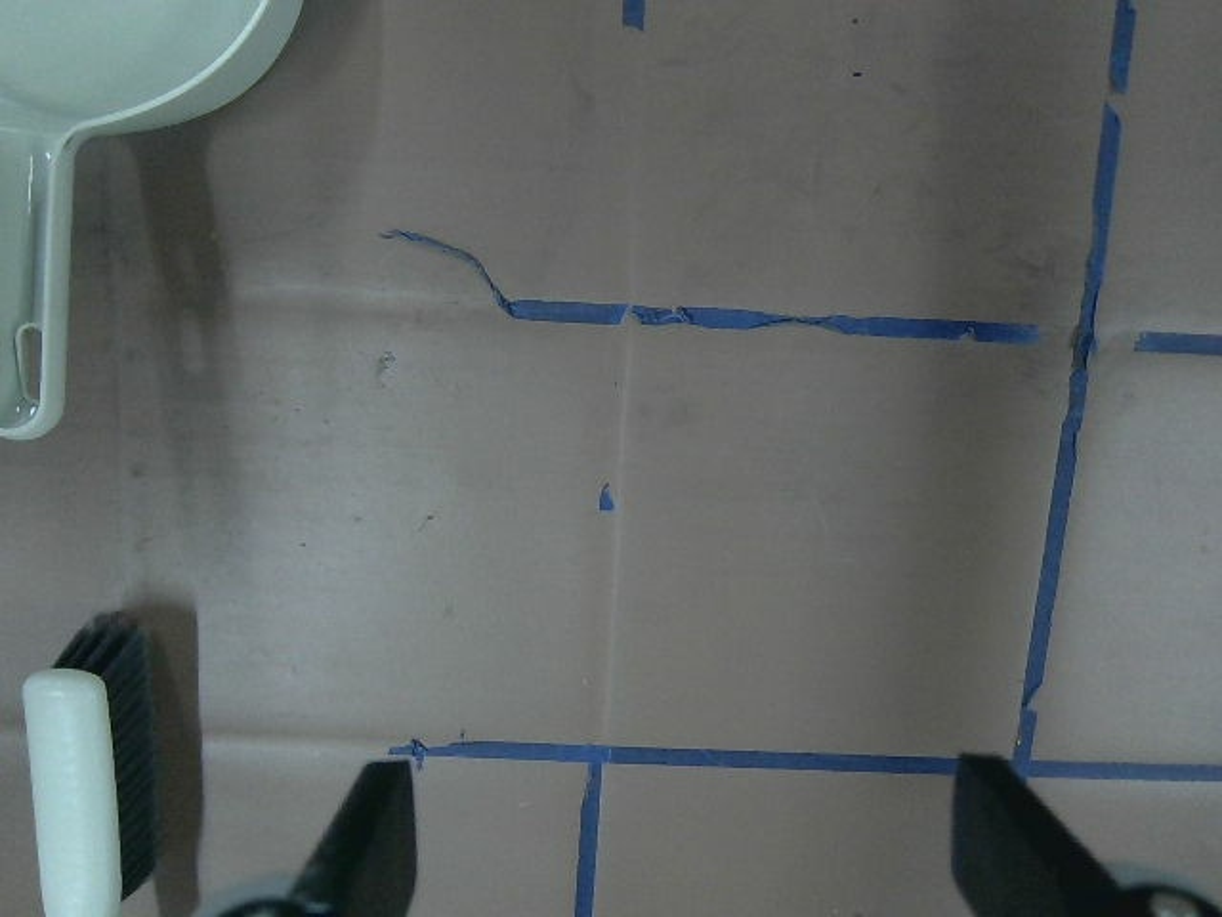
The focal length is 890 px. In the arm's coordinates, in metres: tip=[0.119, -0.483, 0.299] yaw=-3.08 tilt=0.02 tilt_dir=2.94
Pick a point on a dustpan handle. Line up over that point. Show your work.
Dustpan handle: pixel (35, 163)
Going straight down, the gripper lands at: (626, 501)
Error right in the image: about -0.243 m
Error up in the image: about 0.158 m
Image right, in the arm's axes = (cos(yaw), sin(yaw)) = (cos(-3.08), sin(-3.08)) = (-0.998, -0.062)
Image up, in the arm's axes = (-sin(yaw), cos(yaw)) = (0.062, -0.998)
Move = error right * image right + error up * image up = -0.243 * (-0.998, -0.062) + 0.158 * (0.062, -0.998) = (0.252, -0.143) m
Goal = tip + move = (0.119, -0.483) + (0.252, -0.143) = (0.371, -0.626) m
Length of the move = sqrt(0.252^2 + (-0.143)^2) = 0.290 m
Lined up before the move (within 0.02 m)? 0.290 >= 0.02, so no
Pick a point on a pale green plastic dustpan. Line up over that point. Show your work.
Pale green plastic dustpan: pixel (90, 67)
Going straight down, the gripper lands at: (626, 501)
Error right in the image: about -0.251 m
Error up in the image: about 0.216 m
Image right, in the arm's axes = (cos(yaw), sin(yaw)) = (cos(-3.08), sin(-3.08)) = (-0.998, -0.062)
Image up, in the arm's axes = (-sin(yaw), cos(yaw)) = (0.062, -0.998)
Move = error right * image right + error up * image up = -0.251 * (-0.998, -0.062) + 0.216 * (0.062, -0.998) = (0.264, -0.200) m
Goal = tip + move = (0.119, -0.483) + (0.264, -0.200) = (0.383, -0.683) m
Length of the move = sqrt(0.264^2 + (-0.200)^2) = 0.331 m
Lined up before the move (within 0.02 m)? 0.331 >= 0.02, so no
